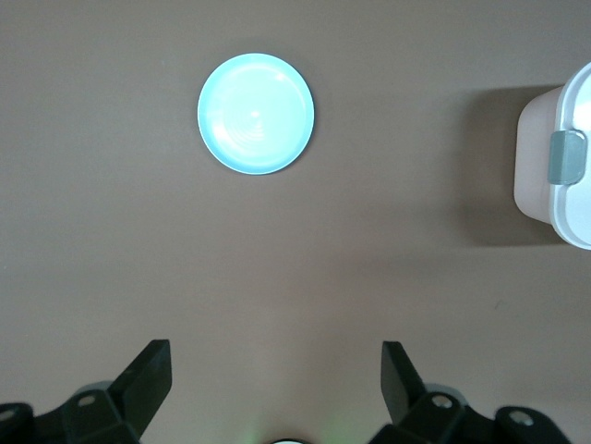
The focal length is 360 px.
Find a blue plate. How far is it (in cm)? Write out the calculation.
Pixel: (255, 106)
Endpoints: (255, 54), (255, 174)
Span in the image = 174 − 54 = 120 px
Physical span ≈ 18.5 cm
Depth = focal length × physical span ÷ span in the image = 360 × 18.5 ÷ 120 = 55.5 cm
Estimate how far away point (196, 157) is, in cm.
59.4
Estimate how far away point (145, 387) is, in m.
0.13
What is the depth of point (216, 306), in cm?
63.8
